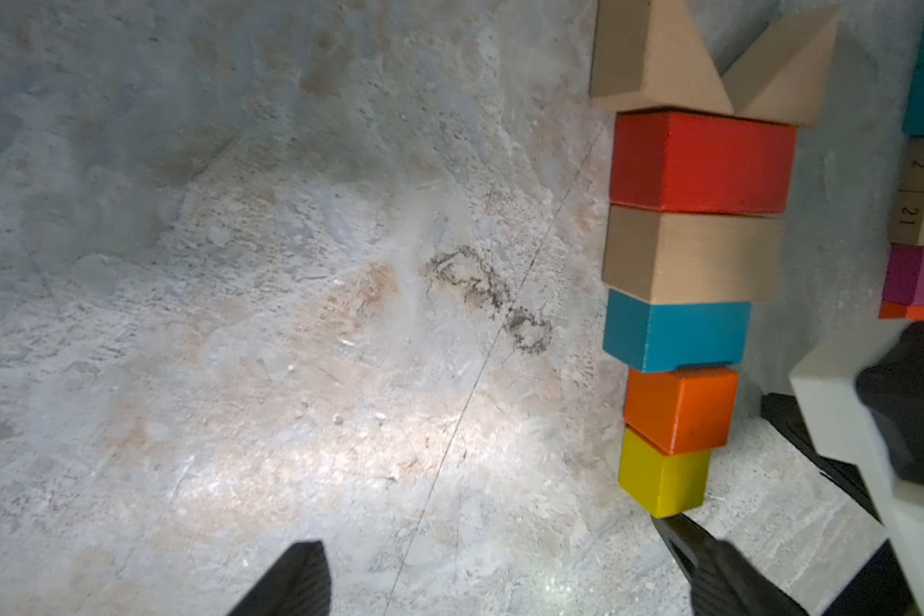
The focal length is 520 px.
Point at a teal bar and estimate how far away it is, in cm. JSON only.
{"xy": [662, 338], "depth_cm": 18.5}
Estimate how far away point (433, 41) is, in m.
0.155
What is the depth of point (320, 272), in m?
0.155
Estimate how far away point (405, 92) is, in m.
0.155
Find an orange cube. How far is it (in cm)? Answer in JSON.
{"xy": [677, 405], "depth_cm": 18.9}
